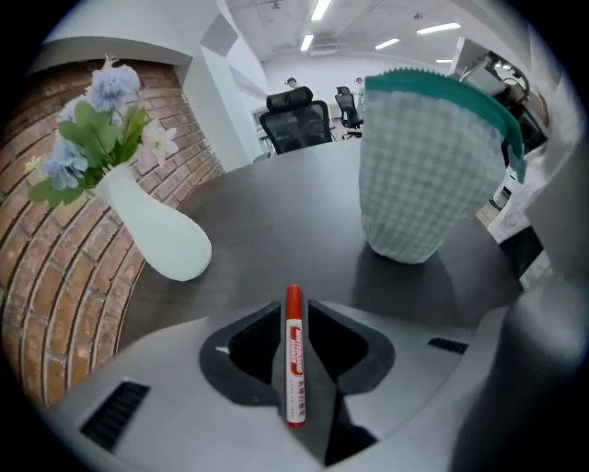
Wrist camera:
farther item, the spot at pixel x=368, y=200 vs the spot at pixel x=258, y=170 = The spot at pixel x=258, y=170.
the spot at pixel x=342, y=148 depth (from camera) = 42.1 cm.
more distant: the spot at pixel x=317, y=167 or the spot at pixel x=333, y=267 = The spot at pixel x=317, y=167.
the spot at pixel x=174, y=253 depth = 16.5 cm.
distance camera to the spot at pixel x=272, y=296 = 16.3 cm.
